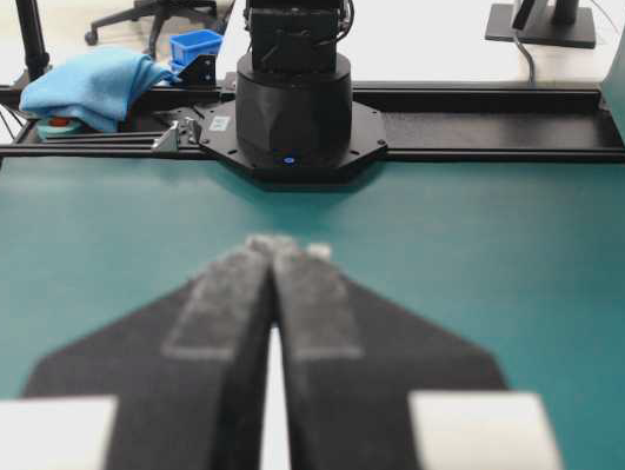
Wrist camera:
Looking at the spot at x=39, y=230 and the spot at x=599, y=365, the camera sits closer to the spot at x=599, y=365.
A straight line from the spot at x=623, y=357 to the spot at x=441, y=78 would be 591 mm long.
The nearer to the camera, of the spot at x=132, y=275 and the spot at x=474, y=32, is the spot at x=132, y=275.
